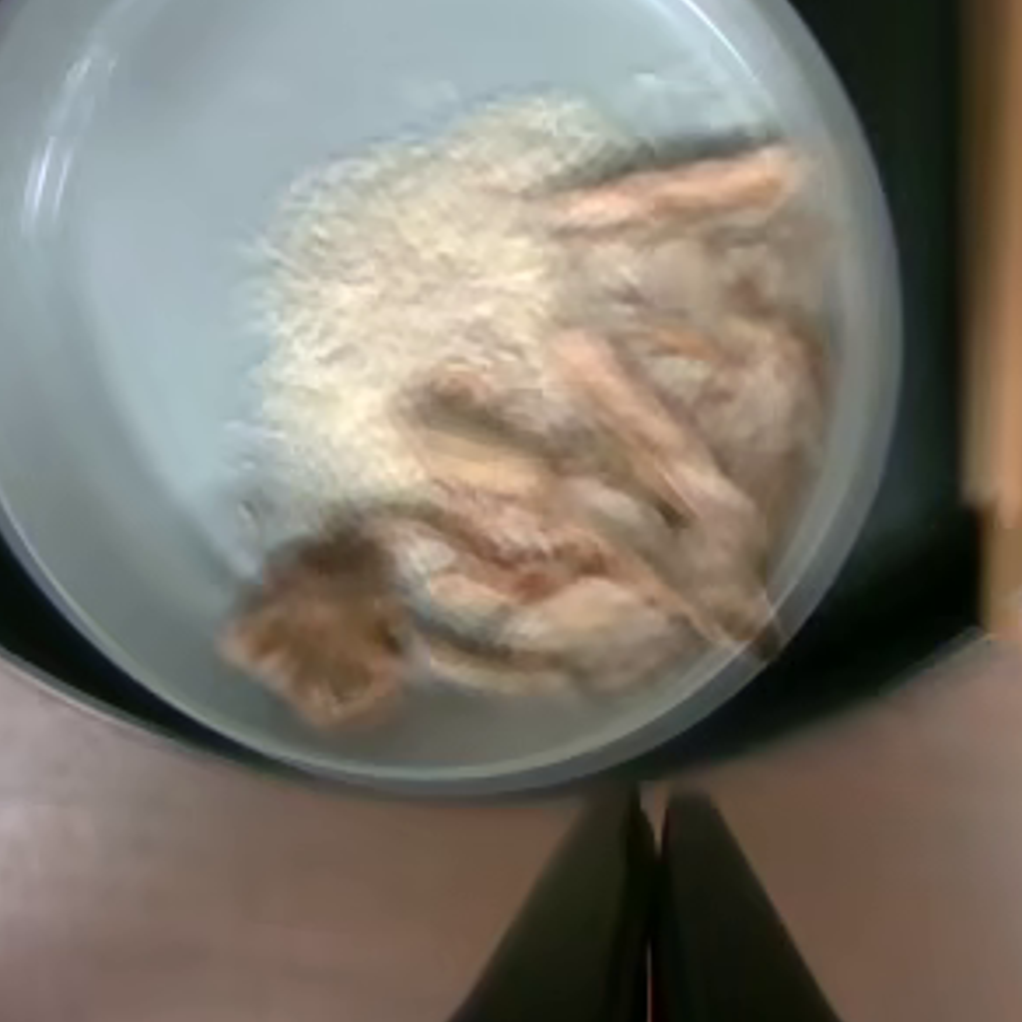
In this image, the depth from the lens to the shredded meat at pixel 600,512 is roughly 0.231 m.
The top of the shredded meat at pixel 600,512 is 0.025 m above the table.
